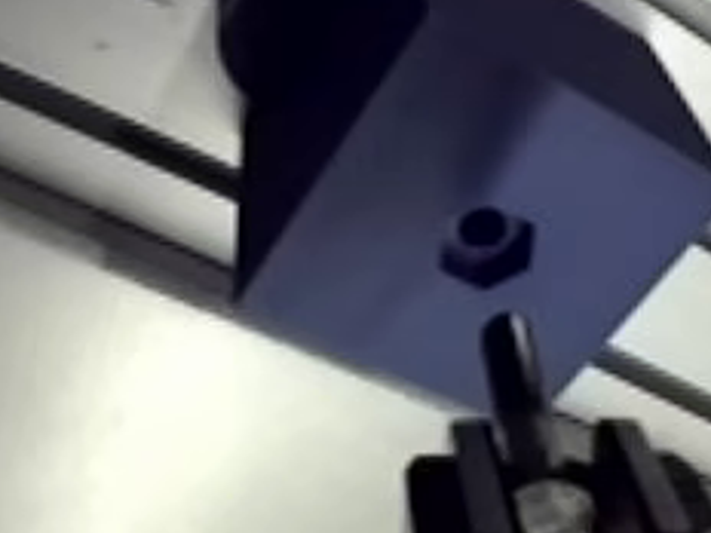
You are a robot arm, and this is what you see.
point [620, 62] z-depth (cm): 25
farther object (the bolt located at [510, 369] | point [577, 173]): point [577, 173]
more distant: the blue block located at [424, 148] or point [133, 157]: point [133, 157]
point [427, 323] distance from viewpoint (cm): 24
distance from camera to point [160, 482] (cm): 35
